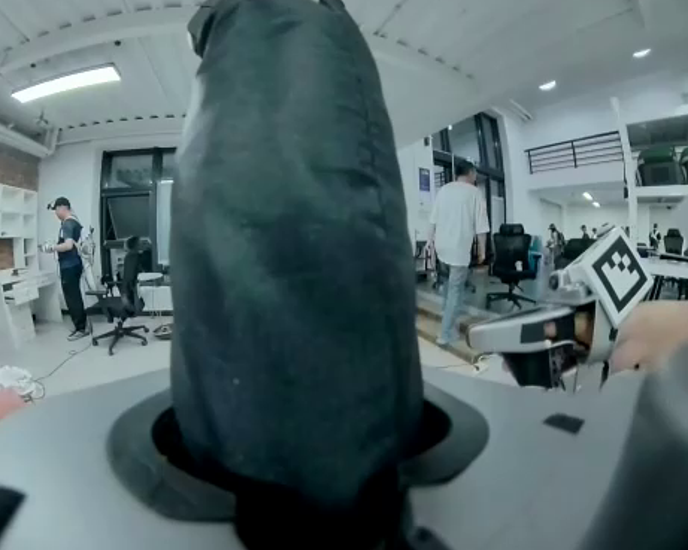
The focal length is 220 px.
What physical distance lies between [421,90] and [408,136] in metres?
1.182

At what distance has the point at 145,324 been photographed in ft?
6.715

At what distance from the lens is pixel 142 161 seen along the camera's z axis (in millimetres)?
2130

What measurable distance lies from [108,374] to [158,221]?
218.7 cm

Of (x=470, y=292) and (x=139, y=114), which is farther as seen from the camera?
(x=470, y=292)

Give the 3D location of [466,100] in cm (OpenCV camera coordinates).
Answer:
(151.3, -193.1, 206.9)

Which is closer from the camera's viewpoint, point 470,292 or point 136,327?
point 136,327

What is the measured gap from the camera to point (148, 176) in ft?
7.298

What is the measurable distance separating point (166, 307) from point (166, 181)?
1814 millimetres

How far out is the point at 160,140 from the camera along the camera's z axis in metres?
2.025

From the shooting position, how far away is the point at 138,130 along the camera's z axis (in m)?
1.746

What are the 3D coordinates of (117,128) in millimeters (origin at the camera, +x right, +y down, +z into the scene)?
(-2841, -1862, 1588)

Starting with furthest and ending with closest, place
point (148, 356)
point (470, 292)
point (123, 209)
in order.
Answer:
1. point (470, 292)
2. point (123, 209)
3. point (148, 356)

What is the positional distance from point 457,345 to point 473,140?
6.053 metres

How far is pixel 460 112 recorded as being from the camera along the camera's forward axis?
232.9cm

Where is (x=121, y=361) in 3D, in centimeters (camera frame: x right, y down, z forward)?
(-185.5, 83.1, 131.6)

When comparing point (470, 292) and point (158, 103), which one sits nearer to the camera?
point (158, 103)

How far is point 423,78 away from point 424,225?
2.836 metres

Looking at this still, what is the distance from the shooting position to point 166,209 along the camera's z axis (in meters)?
2.430

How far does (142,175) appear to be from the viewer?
217.7cm

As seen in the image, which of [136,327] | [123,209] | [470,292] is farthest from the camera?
[470,292]

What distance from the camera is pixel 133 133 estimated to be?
172.6cm

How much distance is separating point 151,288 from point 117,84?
96.54 inches
